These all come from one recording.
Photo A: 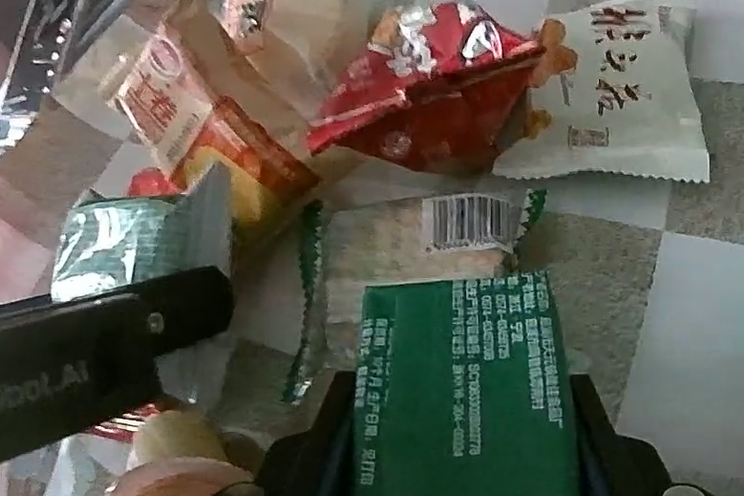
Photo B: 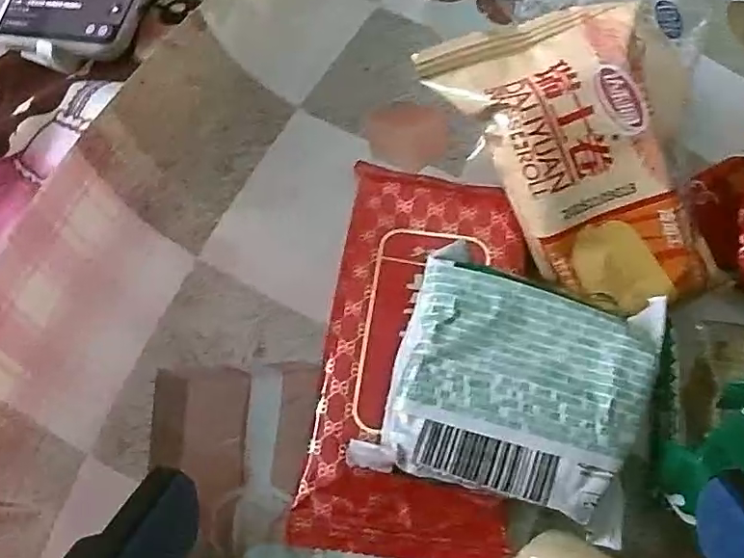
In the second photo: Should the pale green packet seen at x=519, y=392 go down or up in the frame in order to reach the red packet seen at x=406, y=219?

up

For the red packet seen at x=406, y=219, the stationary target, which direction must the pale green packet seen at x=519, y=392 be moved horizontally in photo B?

left

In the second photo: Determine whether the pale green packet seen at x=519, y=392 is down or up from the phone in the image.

down

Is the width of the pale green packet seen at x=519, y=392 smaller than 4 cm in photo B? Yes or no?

no

